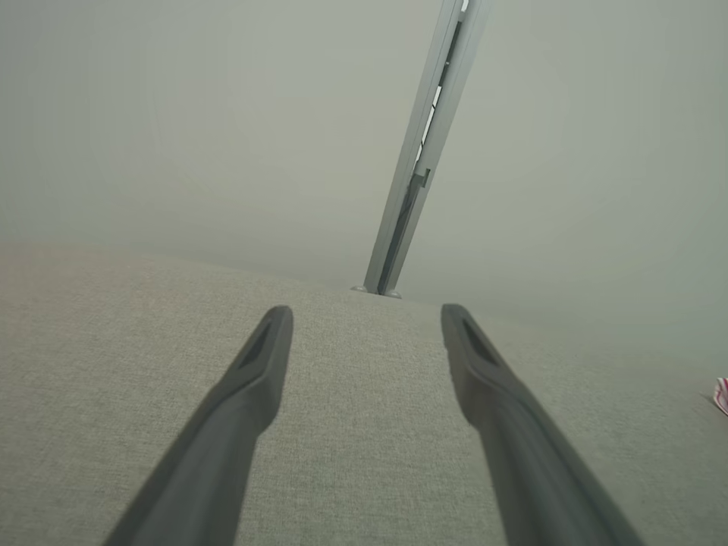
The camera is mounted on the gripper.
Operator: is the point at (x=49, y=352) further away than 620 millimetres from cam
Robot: nope
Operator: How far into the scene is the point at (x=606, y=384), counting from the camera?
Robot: 401 millimetres
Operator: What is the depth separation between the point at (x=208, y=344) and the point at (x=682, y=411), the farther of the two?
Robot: 88 millimetres
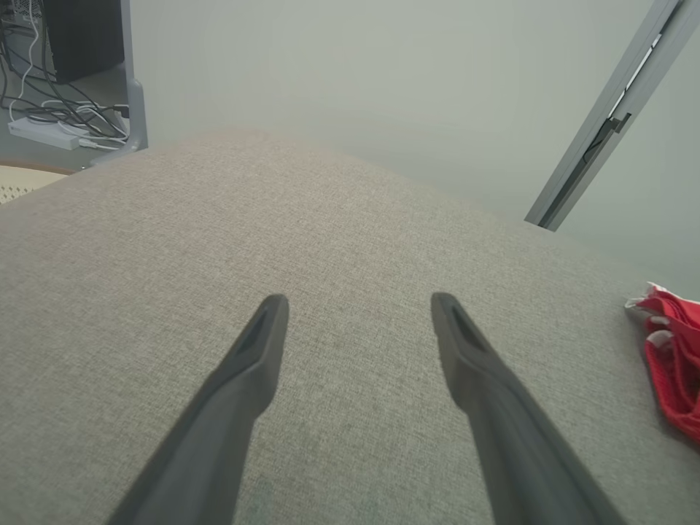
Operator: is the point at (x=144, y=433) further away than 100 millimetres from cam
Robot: yep
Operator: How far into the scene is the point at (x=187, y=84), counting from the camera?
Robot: 847 millimetres
